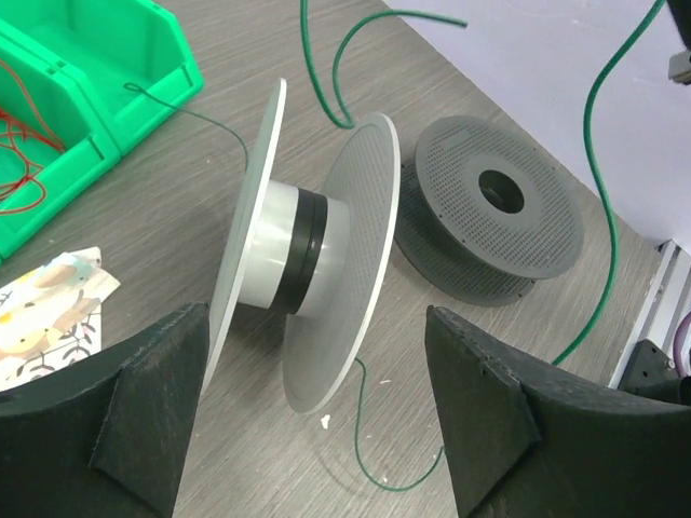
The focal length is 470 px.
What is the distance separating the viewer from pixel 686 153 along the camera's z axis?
597 millimetres

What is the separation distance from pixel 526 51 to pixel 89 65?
54.1 cm

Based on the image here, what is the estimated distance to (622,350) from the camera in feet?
1.74

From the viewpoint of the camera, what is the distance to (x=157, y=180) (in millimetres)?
408

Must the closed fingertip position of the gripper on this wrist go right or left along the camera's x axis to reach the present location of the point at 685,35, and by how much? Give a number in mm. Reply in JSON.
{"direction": "right", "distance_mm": 110}

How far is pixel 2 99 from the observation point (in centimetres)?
36.1

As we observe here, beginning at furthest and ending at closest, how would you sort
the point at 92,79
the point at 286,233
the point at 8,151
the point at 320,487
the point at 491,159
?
the point at 491,159, the point at 92,79, the point at 8,151, the point at 320,487, the point at 286,233

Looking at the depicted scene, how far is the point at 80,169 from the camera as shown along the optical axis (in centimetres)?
34.2

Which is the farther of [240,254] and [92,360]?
[240,254]

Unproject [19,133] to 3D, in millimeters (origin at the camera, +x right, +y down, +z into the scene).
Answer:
(-269, -104, 370)

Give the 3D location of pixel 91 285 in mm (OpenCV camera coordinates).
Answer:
(-184, 19, 327)

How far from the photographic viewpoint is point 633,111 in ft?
1.98

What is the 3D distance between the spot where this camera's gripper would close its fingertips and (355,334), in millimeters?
78

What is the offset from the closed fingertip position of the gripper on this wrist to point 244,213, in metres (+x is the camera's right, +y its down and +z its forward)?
(-0.039, -0.041, 0.071)

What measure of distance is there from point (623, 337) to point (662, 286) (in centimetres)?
13.0

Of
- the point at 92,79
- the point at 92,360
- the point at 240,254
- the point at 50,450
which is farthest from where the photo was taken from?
the point at 92,79

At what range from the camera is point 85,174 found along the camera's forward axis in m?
0.35

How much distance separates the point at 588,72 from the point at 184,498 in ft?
2.15

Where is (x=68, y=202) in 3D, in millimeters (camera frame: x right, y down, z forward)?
(-207, -42, 338)

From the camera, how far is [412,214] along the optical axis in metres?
0.47

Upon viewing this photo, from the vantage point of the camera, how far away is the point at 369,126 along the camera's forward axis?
0.29m

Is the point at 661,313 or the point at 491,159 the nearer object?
the point at 491,159

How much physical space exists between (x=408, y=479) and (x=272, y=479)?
0.11 metres

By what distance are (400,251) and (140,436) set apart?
0.40 metres

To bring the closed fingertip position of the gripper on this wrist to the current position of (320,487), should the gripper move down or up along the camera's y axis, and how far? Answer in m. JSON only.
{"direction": "down", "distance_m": 0.148}

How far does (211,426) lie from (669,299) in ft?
1.93

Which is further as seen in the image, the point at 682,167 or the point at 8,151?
the point at 682,167
